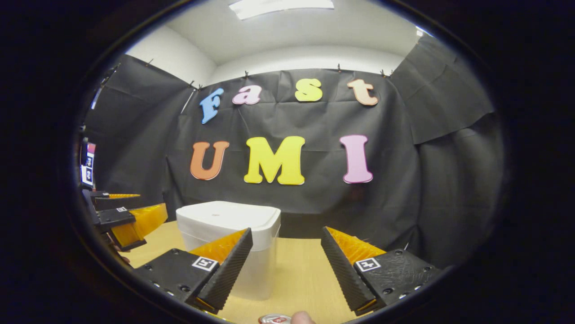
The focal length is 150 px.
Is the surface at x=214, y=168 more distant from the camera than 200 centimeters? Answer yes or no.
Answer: no
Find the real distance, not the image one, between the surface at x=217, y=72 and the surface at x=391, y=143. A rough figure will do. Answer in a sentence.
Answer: Measured point to point, the surface at x=217, y=72 and the surface at x=391, y=143 are 242 centimeters apart.
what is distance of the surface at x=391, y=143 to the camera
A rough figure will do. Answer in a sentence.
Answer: The estimated depth of the surface at x=391, y=143 from the camera is 67 centimeters.
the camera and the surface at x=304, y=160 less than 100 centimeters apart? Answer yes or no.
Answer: yes
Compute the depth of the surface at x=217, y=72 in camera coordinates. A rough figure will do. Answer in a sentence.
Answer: The surface at x=217, y=72 has a depth from the camera of 154 centimeters.
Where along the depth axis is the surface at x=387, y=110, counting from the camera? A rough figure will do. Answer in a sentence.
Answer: The surface at x=387, y=110 has a depth from the camera of 68 centimeters.
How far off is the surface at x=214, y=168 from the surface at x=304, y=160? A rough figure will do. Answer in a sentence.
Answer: A straight line from the surface at x=304, y=160 to the surface at x=214, y=168 would be 57 centimeters long.
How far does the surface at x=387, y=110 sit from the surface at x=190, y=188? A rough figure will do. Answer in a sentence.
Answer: distance from the surface at x=190, y=188 to the surface at x=387, y=110 is roughly 147 centimeters
